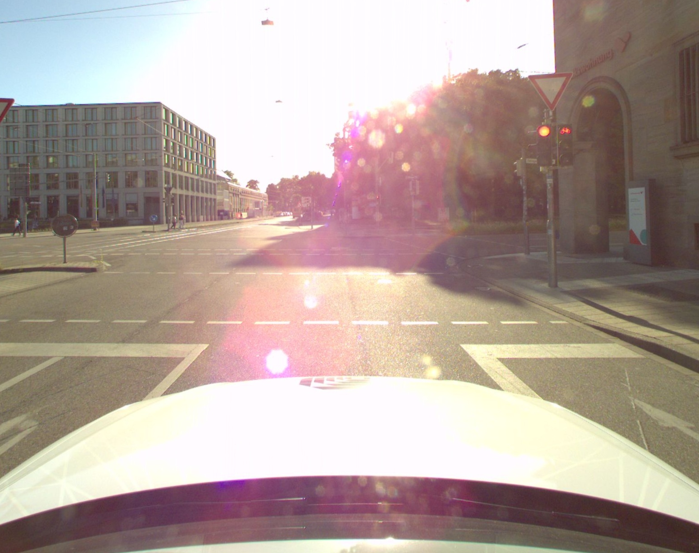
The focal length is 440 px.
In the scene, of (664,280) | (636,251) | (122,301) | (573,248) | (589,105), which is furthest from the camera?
(573,248)

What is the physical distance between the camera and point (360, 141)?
179ft

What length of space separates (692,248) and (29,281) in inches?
568

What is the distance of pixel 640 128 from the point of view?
10466mm

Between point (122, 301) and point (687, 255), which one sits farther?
point (687, 255)

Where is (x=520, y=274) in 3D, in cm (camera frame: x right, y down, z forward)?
(404, -10, 1071)

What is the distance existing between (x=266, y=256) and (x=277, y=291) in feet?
22.7

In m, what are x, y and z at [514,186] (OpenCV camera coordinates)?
(15.40, -8.49, 41.17)

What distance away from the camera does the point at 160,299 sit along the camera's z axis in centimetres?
799

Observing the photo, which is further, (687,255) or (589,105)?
(589,105)

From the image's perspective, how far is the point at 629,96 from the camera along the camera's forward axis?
35.1 feet

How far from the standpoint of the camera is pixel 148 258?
15.0 metres

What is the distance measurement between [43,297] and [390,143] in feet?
137

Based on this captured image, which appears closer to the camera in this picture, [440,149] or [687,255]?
[687,255]

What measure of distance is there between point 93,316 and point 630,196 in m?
11.6

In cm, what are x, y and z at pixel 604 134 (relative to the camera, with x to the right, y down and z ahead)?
(795, -441, 1359)

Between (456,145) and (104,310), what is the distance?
37.8m

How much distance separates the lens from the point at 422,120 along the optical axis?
41458mm

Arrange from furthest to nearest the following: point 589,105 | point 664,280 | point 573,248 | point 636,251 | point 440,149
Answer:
point 440,149 > point 573,248 > point 589,105 > point 636,251 > point 664,280

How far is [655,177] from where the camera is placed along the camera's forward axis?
33.6ft

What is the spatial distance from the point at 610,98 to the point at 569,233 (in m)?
4.34

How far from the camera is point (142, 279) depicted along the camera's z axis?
10.2 metres

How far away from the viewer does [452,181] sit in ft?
142
